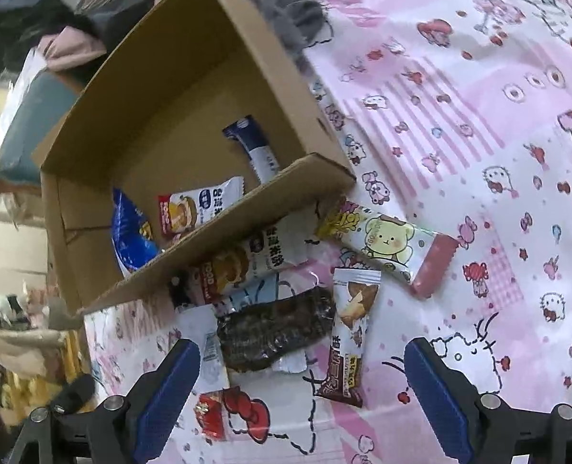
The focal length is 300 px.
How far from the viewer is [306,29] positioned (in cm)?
24.9

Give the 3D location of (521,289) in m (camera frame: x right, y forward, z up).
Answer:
(0.135, 0.127, -0.029)

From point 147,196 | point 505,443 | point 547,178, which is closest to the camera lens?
point 505,443

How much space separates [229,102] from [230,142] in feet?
0.14

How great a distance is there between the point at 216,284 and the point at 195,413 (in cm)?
13.0

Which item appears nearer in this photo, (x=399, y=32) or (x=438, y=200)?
(x=438, y=200)

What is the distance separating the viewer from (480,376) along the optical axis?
0.13m

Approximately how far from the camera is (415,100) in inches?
7.23

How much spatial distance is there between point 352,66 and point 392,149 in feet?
0.32

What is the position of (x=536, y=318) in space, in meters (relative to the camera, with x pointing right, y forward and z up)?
(0.143, 0.117, -0.045)

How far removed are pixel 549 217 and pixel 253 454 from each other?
0.890ft

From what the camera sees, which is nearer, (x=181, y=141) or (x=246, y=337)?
(x=246, y=337)

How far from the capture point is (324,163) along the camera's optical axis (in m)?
0.14

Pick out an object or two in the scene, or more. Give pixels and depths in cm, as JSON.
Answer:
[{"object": "brown chocolate bar", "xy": [350, 337], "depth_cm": 16.1}, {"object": "puppy-print wafer bar", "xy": [390, 246], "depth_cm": 16.5}, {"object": "slim blue-and-white stick pack", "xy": [256, 146], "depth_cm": 22.4}, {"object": "dark brownie packet", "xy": [275, 332], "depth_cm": 19.2}]

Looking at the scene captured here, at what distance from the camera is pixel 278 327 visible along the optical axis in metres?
0.19

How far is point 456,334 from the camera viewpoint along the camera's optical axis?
143mm

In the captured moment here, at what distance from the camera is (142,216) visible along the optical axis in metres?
0.29

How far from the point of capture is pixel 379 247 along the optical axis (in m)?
0.17
